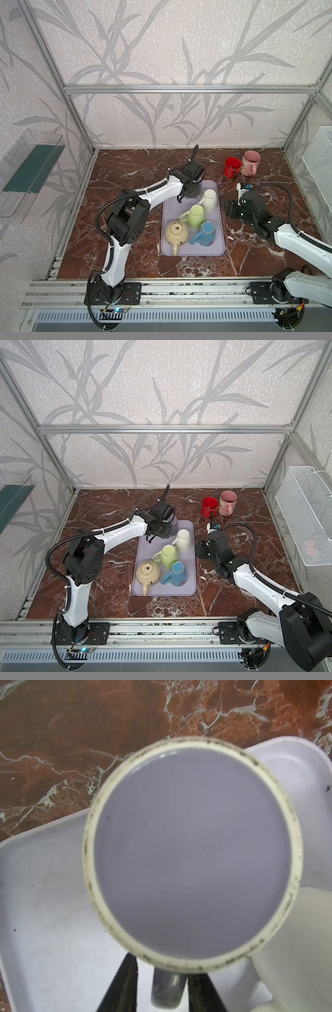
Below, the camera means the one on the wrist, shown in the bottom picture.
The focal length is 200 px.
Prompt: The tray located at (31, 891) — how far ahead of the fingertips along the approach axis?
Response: 6.5 centimetres

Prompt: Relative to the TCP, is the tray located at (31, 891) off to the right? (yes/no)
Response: No

